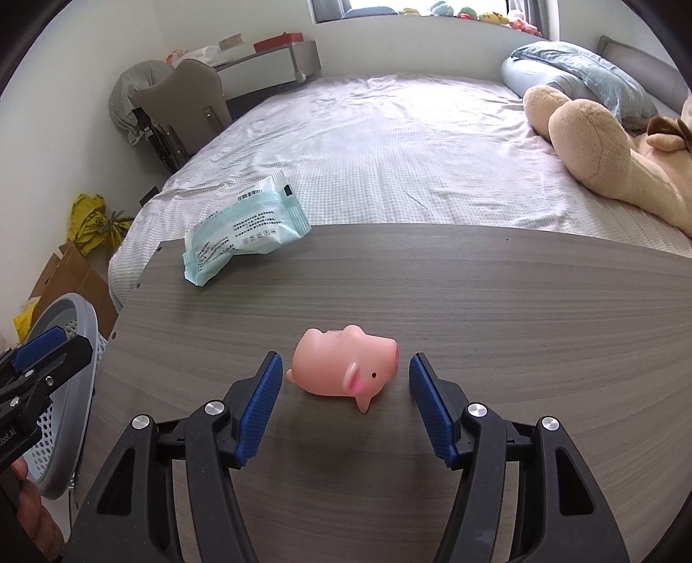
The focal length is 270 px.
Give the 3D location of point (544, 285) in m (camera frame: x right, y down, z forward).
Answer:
(0.130, -0.003, 0.139)

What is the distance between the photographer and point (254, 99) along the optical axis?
42.16 inches

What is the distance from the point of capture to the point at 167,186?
58.9 cm

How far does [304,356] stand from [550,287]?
0.517 ft

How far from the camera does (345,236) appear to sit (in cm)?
18.9

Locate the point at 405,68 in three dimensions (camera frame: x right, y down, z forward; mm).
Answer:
(335, -1246, 1079)

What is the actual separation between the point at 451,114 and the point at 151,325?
79.8 centimetres

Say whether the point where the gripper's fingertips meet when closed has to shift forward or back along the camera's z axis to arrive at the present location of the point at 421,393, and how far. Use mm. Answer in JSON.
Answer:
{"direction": "back", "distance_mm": 32}

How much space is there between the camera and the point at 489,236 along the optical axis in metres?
0.17

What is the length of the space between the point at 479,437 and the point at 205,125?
1.34 meters

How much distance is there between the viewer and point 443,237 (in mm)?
175

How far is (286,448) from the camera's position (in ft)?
0.37

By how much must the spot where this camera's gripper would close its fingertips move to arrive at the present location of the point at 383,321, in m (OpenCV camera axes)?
(0.020, -0.019, 0.017)

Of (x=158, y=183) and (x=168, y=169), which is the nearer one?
(x=168, y=169)

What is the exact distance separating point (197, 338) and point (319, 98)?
103.0 centimetres

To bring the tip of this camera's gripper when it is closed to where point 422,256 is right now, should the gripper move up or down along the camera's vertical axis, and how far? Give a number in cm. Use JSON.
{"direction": "up", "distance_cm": 5.8}

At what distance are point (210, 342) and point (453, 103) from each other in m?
0.92

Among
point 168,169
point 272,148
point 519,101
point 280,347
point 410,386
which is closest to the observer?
point 410,386

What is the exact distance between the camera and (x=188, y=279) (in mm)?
176

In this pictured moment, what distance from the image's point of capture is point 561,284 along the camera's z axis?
5.37 inches

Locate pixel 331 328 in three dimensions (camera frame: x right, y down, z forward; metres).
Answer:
(-0.009, 0.022, 0.148)

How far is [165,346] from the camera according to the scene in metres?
0.16

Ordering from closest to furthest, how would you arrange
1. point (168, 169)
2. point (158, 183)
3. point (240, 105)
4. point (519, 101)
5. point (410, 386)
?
point (410, 386)
point (519, 101)
point (240, 105)
point (168, 169)
point (158, 183)

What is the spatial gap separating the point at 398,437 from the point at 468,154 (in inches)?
19.75

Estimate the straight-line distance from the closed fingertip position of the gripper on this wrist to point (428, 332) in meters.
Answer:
0.05

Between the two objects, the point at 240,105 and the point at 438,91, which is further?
the point at 240,105

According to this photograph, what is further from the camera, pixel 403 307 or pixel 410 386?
pixel 403 307
